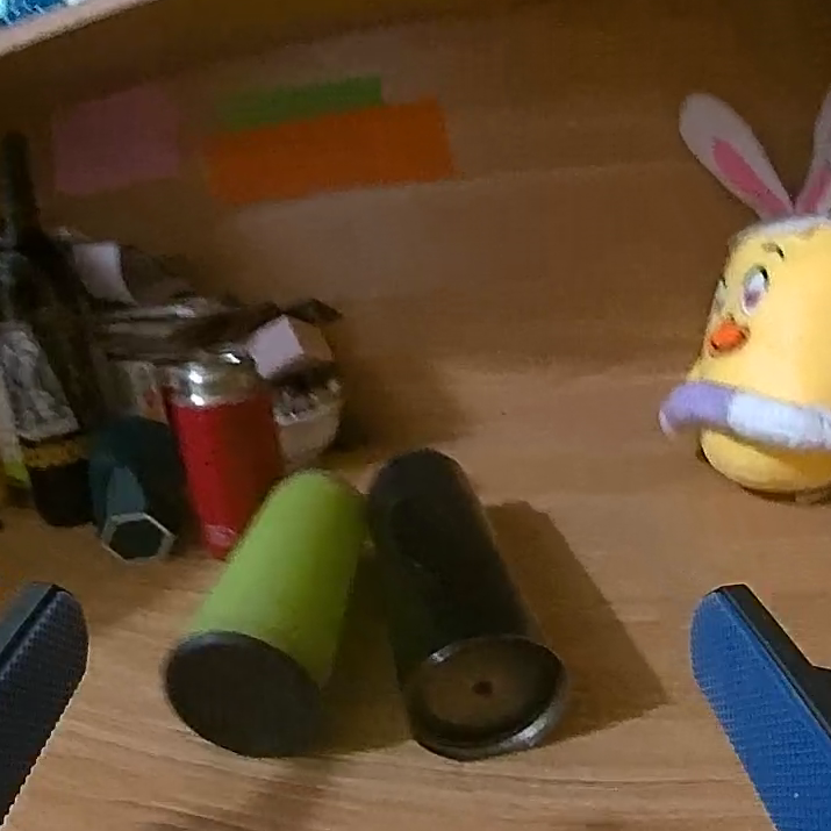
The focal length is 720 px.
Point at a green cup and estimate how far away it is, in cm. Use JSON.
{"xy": [248, 672], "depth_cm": 25.9}
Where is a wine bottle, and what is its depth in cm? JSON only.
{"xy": [35, 294], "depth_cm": 46.7}
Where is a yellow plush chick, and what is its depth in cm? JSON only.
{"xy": [803, 326], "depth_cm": 36.1}
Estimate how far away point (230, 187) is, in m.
0.596
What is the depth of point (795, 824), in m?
0.069
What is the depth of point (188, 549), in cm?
46.5
